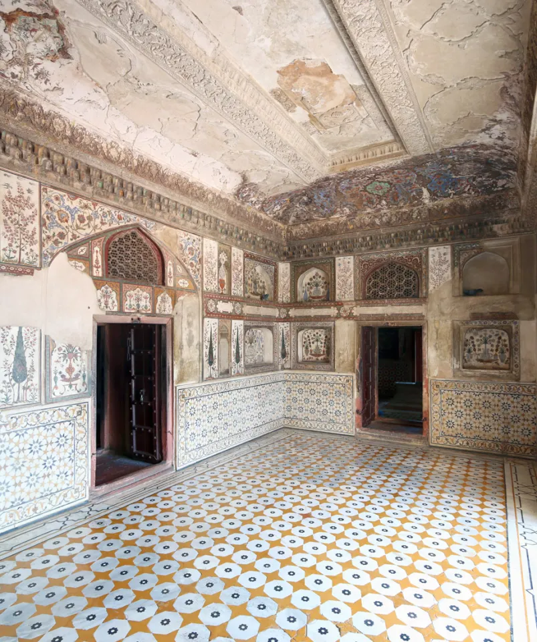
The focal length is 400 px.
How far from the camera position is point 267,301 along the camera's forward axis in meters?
6.31

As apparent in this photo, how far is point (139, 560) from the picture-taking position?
2701 millimetres

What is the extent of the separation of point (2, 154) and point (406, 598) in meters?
4.03

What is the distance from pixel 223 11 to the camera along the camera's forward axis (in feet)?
7.88

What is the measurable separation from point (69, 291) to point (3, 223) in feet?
2.34

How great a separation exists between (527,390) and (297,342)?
321cm

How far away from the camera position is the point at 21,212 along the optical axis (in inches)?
123

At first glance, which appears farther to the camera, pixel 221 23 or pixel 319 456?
pixel 319 456

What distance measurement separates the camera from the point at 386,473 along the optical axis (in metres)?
4.44

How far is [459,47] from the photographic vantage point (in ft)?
8.92

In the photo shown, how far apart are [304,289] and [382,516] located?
3.86 meters

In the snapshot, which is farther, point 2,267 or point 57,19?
point 2,267

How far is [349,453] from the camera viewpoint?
5.18 m

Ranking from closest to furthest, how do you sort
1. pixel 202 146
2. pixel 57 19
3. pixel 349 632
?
pixel 349 632 → pixel 57 19 → pixel 202 146

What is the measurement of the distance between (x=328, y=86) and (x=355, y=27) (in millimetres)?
697

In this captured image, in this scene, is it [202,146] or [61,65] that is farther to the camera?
[202,146]

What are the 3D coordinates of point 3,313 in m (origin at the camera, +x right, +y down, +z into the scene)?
(-1.99, -0.06, 3.01)

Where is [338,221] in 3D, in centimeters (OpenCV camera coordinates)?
(106, -150, 605)

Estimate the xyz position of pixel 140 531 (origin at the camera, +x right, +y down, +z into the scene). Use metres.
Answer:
(-0.99, 1.62, 3.10)

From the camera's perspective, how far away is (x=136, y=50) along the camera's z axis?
105 inches

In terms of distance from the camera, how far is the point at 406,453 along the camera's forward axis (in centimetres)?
520

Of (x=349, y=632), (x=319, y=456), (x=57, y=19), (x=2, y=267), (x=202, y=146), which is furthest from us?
(x=319, y=456)

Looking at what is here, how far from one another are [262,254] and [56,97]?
139 inches
